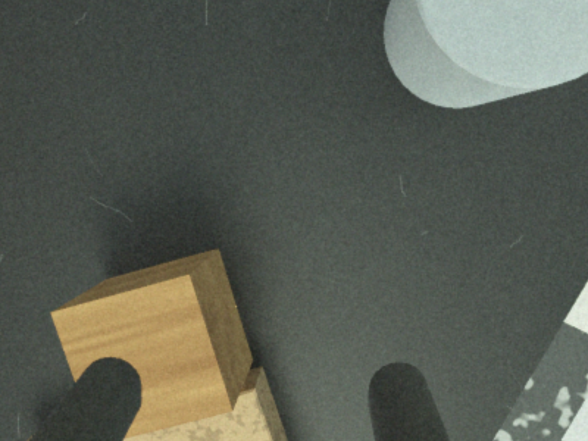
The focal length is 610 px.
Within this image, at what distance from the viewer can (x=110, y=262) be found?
23.4 centimetres

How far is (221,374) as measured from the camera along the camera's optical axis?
7.44 inches

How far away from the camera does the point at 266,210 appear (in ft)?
0.744

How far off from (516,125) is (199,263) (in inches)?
4.79

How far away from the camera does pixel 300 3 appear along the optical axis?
8.52 inches

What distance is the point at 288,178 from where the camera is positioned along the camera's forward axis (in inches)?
8.85

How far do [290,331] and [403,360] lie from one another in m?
0.045

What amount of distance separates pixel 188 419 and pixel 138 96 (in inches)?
4.52

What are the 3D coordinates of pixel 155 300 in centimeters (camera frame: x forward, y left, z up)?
(18.7, 4.2, -2.4)

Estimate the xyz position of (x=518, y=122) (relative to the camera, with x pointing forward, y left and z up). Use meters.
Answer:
(0.216, -0.080, 0.035)

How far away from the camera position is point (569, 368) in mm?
229

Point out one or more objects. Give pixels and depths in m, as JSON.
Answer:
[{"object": "cube", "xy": [163, 338], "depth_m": 0.189}, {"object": "cylinder", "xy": [510, 19], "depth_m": 0.132}]

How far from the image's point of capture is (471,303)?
0.741ft

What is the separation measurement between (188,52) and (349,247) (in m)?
0.091

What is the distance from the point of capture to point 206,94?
0.223m
